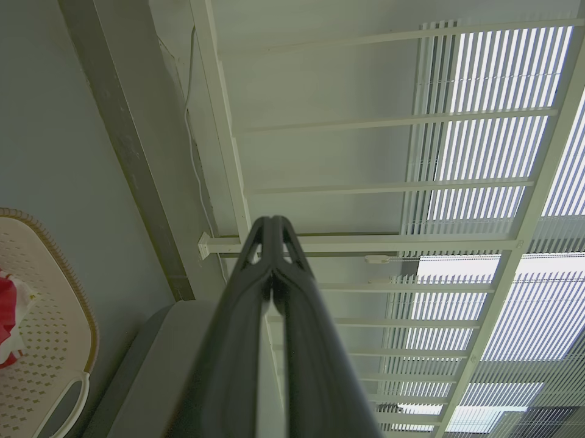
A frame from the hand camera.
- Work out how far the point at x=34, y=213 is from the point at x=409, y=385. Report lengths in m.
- 1.554 m.
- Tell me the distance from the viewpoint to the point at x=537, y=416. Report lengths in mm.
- 1609 mm.
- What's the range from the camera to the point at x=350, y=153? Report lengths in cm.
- 101.0 cm.
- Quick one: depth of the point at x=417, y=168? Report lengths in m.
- 0.883 m.
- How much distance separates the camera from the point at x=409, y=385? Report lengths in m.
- 1.399 m.
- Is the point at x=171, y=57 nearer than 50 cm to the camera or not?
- No.
